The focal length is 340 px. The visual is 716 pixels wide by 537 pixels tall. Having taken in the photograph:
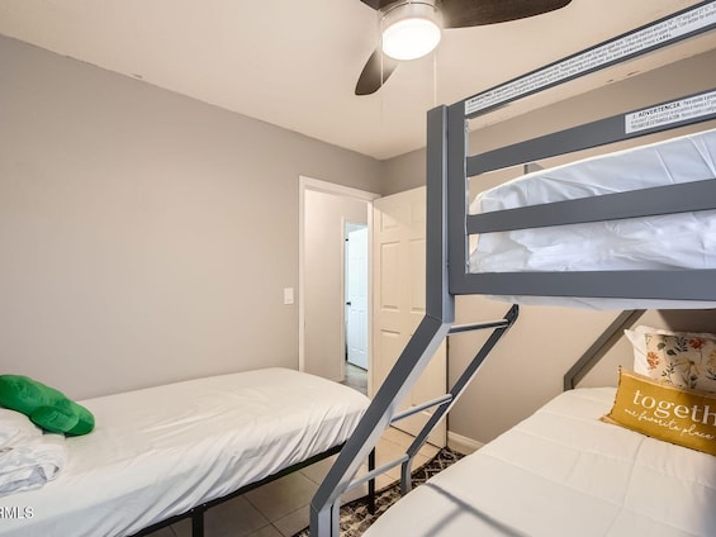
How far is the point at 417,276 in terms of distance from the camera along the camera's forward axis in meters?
2.92

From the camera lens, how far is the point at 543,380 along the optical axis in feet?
7.77

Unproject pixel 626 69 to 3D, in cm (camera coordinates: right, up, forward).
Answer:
(150, 112, 197)

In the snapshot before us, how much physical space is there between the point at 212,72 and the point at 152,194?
803 millimetres

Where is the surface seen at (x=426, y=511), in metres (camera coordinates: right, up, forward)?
(0.20, -0.72, 1.04)

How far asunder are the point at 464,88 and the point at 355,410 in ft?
6.67

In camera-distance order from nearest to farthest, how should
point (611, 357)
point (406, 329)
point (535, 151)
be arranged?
point (535, 151)
point (611, 357)
point (406, 329)

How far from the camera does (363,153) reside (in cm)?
328

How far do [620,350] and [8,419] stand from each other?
9.47 ft

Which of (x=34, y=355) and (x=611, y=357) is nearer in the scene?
(x=34, y=355)

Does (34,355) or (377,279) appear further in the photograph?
(377,279)

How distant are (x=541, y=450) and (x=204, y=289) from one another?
2.07 metres

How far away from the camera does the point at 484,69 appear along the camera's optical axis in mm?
1962

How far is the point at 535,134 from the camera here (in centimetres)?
244

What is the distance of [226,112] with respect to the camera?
241 centimetres

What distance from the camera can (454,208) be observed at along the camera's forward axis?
0.83 metres

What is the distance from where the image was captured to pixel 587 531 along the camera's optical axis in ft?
3.14

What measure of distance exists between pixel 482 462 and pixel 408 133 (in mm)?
2374

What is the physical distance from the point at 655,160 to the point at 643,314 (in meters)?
1.83

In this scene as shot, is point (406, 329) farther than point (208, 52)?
Yes

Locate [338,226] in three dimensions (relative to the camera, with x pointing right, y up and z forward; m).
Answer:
(-0.25, 0.55, 4.42)

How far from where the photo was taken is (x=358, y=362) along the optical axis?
5330mm

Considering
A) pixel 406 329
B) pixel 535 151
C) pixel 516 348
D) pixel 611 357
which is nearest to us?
pixel 535 151
